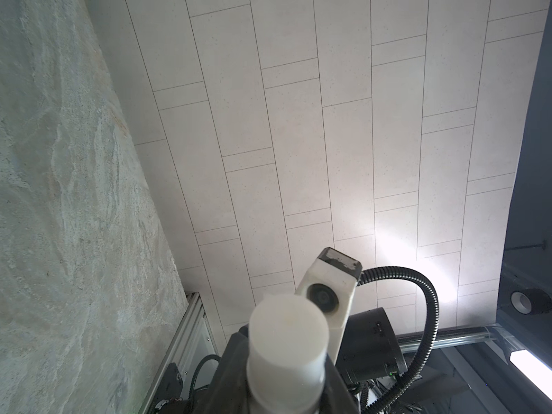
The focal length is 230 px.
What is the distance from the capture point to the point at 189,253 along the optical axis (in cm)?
66.1

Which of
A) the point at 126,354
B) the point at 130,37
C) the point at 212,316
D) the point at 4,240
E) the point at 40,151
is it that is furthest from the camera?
the point at 212,316

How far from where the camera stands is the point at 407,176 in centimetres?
62.5

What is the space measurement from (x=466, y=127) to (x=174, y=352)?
86.6cm

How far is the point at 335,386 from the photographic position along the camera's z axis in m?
0.067

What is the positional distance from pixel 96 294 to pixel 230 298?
1.357ft

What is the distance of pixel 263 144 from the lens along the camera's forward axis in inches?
23.18

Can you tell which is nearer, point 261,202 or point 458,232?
point 261,202

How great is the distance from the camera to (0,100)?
0.271 meters

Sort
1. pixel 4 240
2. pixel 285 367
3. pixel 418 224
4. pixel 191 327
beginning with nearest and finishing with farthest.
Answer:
pixel 285 367 → pixel 4 240 → pixel 191 327 → pixel 418 224

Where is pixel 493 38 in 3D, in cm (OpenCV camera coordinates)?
(48.7, -35.0, 54.2)

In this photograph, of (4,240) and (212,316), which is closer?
(4,240)

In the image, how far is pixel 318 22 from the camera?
1.716 feet

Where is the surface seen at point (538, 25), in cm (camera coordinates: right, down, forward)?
(57.8, -37.3, 53.7)

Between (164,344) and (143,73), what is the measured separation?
562 millimetres

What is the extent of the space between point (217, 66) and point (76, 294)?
0.487 meters

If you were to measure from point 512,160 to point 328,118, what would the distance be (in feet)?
1.669

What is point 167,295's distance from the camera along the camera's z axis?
1.756 ft

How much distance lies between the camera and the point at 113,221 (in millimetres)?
408

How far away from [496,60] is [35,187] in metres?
0.895

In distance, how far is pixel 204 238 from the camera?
65.0 centimetres

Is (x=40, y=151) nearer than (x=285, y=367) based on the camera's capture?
No

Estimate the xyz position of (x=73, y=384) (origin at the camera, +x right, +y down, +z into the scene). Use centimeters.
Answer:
(-25.7, 21.1, 28.1)
